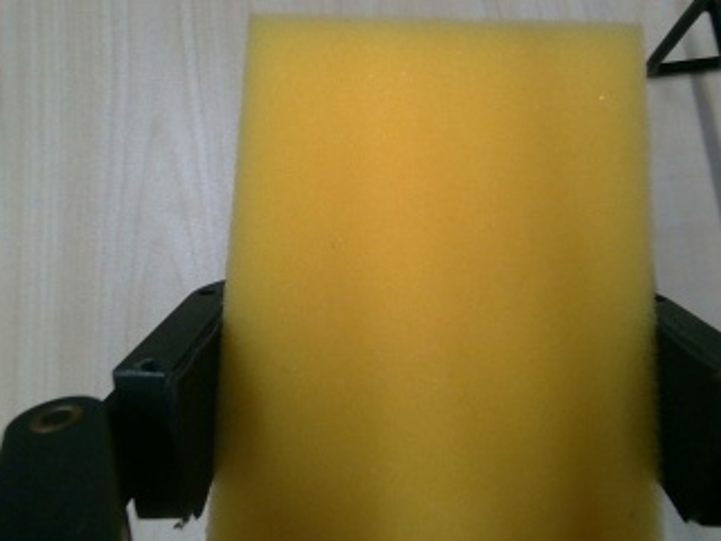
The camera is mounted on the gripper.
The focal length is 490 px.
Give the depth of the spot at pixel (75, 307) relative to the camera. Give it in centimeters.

Somewhere near 16.5 centimeters.

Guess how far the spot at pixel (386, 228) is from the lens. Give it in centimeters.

Estimated at 6.7 centimeters.

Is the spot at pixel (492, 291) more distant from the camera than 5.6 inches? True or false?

False.

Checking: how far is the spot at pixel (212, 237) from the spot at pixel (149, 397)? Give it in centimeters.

Just about 11.0 centimeters.

